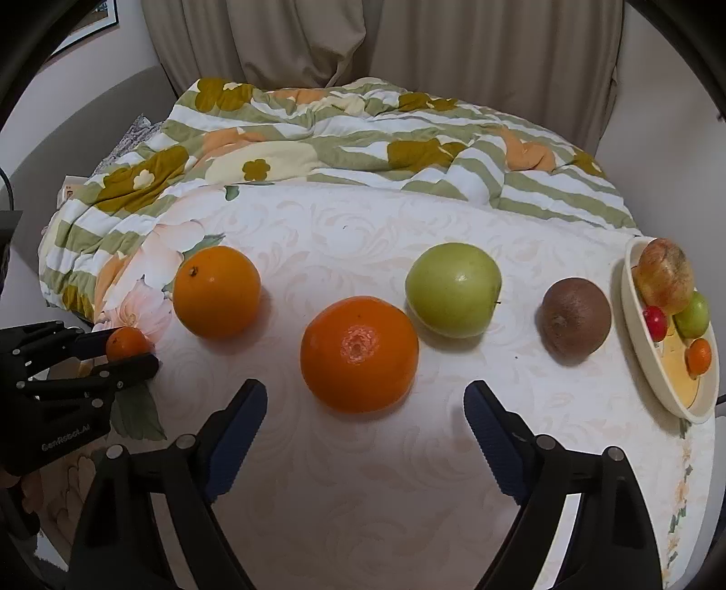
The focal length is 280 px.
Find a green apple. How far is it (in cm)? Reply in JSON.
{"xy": [454, 291], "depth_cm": 13.2}
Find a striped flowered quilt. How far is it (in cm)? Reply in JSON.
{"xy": [318, 136], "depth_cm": 66.6}
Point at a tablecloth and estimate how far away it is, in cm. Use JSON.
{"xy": [363, 490], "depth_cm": 12.2}
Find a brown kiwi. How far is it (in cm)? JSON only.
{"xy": [575, 320], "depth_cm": 13.2}
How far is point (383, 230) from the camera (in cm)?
21.1
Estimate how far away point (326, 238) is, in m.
0.208
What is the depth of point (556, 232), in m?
0.215
